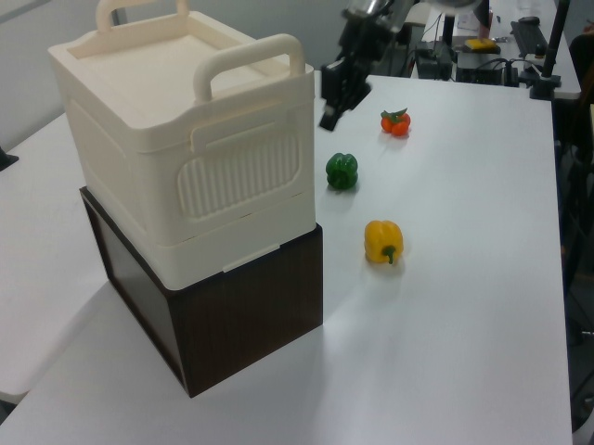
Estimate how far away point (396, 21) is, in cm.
84.9
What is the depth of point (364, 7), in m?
0.84
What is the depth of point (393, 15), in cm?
84.1
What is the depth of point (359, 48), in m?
0.86
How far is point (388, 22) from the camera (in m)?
0.84
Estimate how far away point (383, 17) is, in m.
0.84
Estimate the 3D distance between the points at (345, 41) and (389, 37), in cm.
6.7
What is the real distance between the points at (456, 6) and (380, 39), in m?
0.12
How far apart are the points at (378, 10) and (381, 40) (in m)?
0.04
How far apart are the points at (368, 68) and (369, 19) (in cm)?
8.5
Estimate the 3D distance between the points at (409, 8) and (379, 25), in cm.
5.3
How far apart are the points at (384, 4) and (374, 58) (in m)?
0.08
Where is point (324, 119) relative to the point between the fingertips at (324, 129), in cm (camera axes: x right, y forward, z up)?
-0.1, -1.5, 1.4
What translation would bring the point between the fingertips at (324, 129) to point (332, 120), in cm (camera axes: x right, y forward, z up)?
1.3, -1.5, 1.1
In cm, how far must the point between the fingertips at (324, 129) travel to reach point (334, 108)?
3.9
